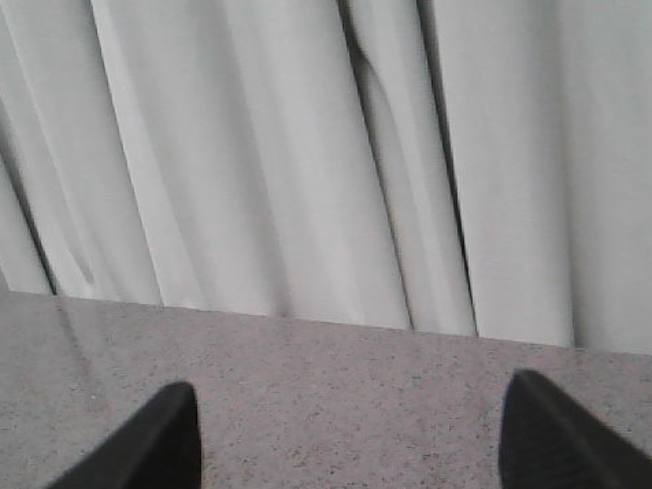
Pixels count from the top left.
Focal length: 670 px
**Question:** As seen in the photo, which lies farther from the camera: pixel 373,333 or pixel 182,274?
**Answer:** pixel 182,274

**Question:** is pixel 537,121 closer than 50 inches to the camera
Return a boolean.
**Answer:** True

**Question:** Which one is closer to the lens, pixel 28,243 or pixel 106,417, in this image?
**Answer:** pixel 106,417

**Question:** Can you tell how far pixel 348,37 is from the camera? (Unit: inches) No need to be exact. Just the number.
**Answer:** 26

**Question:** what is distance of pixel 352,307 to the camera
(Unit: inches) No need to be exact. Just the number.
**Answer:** 30

